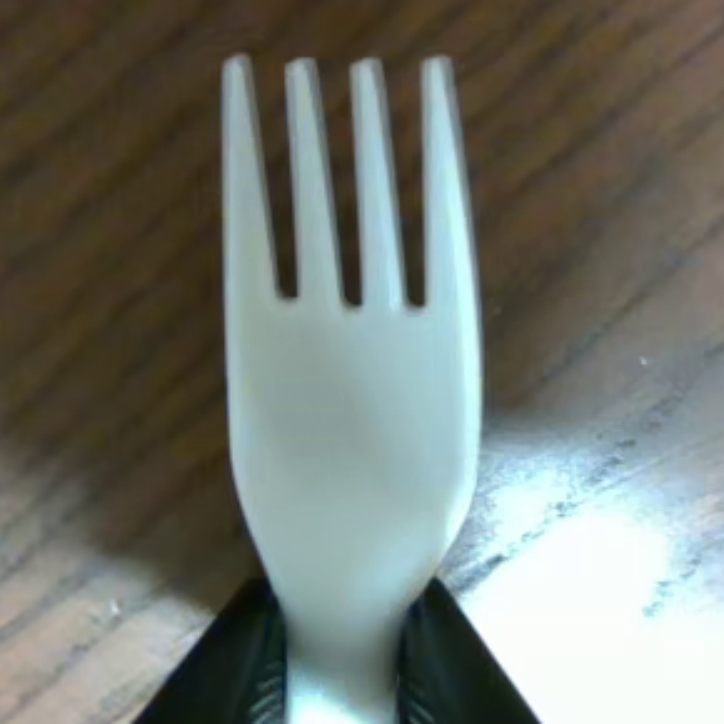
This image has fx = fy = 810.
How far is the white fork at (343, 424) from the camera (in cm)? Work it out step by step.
Physical span ≈ 2.6 cm
Edges: (229, 426), (476, 423)
Apparent span = sqrt((476 - 229)^2 + (426 - 423)^2) = 247 px
Depth = focal length * physical span / apparent span = 810 * 2.6 / 247 = 8.5 cm
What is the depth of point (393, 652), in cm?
9.2
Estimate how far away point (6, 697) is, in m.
0.103
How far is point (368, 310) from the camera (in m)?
0.082
